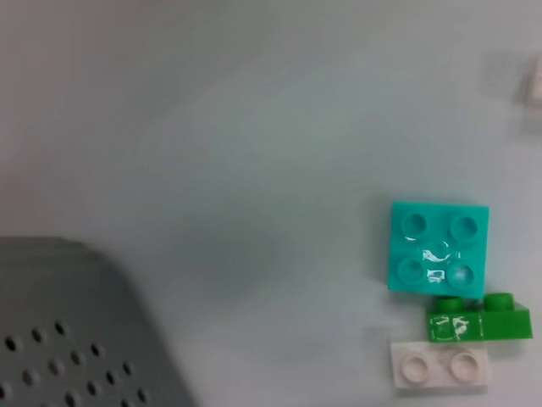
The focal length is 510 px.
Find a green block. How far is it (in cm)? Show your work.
Pixel: (495, 320)
Edge pixels: (478, 301), (480, 340)
Size in the image = √((480 - 478)² + (340 - 301)²) = 39 px
Actual size ≈ 1.3 cm
Distance = focal length · actual size / size in the image = 510 · 1.3 / 39 = 17.0 cm
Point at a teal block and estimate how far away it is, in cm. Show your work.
Pixel: (439, 241)
Edge pixels: (435, 294), (441, 204)
Size in the image = √((441 - 435)² + (294 - 204)²) = 90 px
Actual size ≈ 3.0 cm
Distance = focal length · actual size / size in the image = 510 · 3.0 / 90 = 17.0 cm
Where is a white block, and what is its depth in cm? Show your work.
Pixel: (422, 365)
Edge pixels: (439, 344), (439, 387)
Size in the image = 387 - 344 = 43 px
Actual size ≈ 1.4 cm
Distance = focal length · actual size / size in the image = 510 · 1.4 / 43 = 16.6 cm
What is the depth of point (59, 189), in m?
0.218
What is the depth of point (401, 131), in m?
0.185
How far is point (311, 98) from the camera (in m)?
0.193
